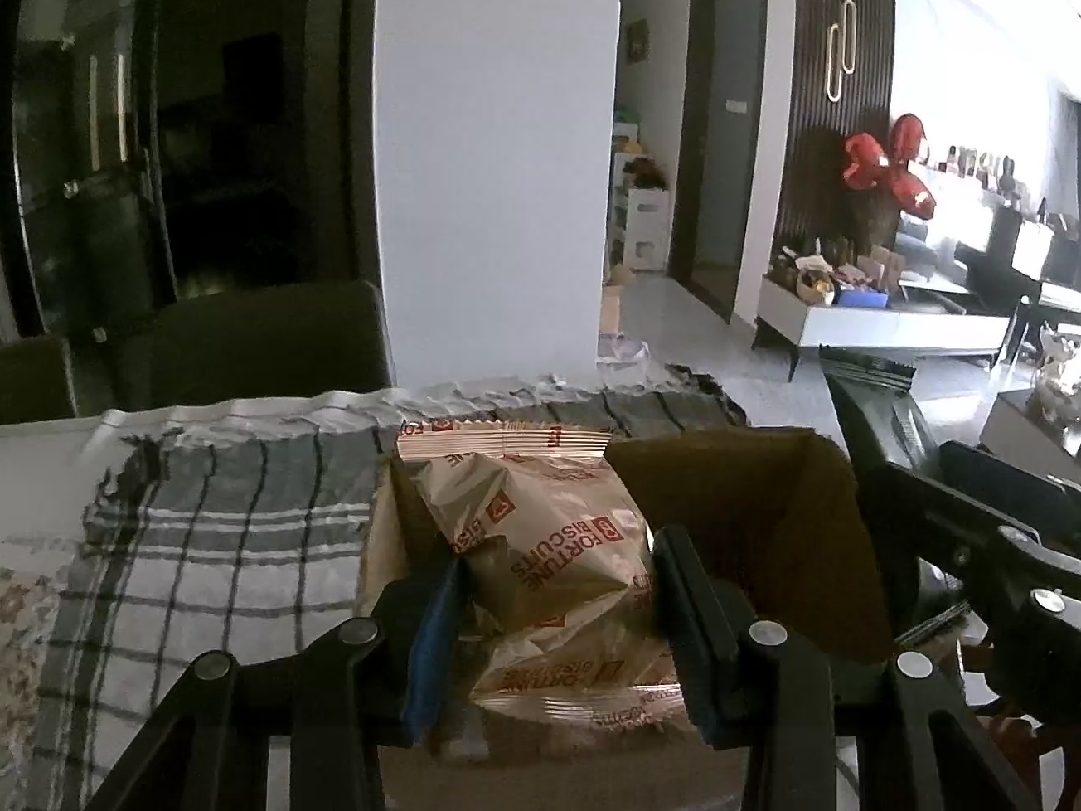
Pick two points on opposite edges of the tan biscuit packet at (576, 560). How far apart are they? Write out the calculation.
True size ~ 4.0 cm
Edges: (473, 591), (648, 540)
Apparent size = sqrt((648 - 473)**2 + (591 - 540)**2) = 182 px
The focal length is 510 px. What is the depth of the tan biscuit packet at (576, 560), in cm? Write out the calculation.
Distance = focal length * true size / apparent size = 510 * 4.0 / 182 = 11.2 cm
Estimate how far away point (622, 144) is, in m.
3.49
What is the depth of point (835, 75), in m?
1.74
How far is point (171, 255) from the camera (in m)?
1.15
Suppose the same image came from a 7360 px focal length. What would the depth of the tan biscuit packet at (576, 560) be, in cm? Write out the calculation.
Distance = focal length * true size / apparent size = 7360 * 4.0 / 182 = 161.8 cm
